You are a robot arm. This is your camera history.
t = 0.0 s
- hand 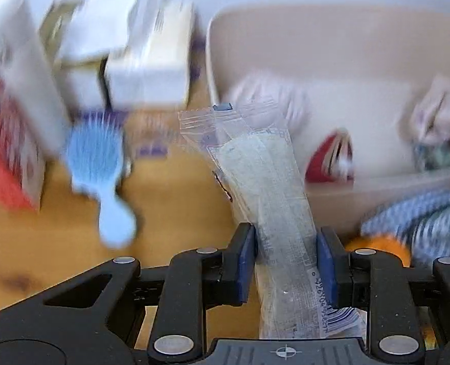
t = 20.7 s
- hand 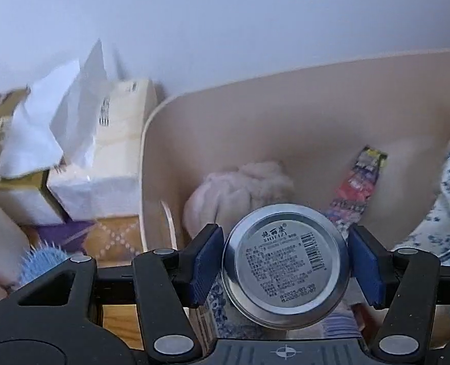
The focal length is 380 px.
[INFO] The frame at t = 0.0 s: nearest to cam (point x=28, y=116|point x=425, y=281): Point x=425, y=281
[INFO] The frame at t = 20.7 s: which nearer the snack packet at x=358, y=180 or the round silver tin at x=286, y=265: The round silver tin
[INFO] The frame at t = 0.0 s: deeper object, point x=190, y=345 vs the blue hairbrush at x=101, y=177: The blue hairbrush at x=101, y=177
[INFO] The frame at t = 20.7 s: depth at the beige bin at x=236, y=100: 10.9 inches
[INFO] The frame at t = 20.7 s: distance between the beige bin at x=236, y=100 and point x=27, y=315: 9.1 inches
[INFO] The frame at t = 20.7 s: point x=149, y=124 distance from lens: 9.9 inches
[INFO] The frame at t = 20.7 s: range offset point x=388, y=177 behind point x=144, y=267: 9.7 inches
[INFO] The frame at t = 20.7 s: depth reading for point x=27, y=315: 2.8 inches
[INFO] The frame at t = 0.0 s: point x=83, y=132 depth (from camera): 14.7 inches
